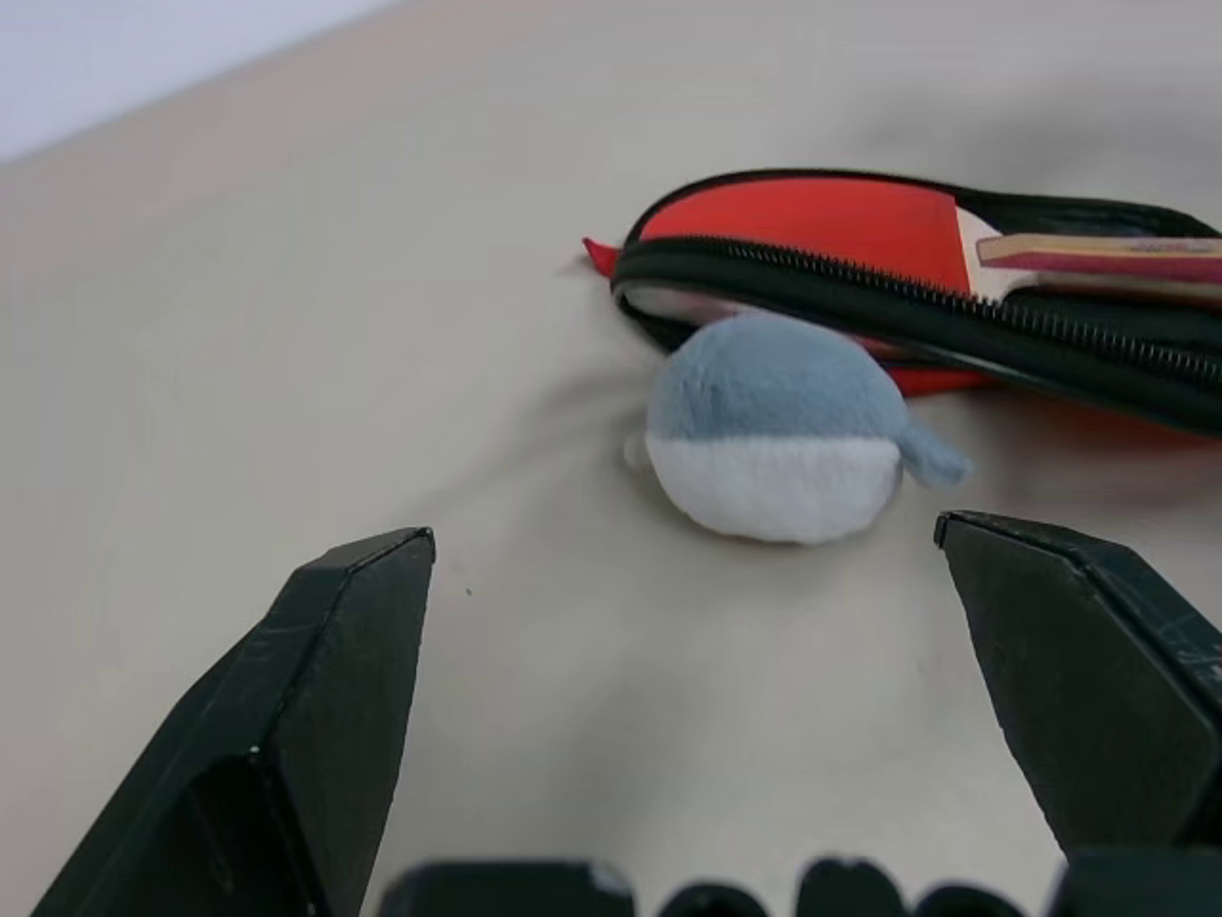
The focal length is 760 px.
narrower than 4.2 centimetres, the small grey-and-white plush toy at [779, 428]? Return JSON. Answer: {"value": false}
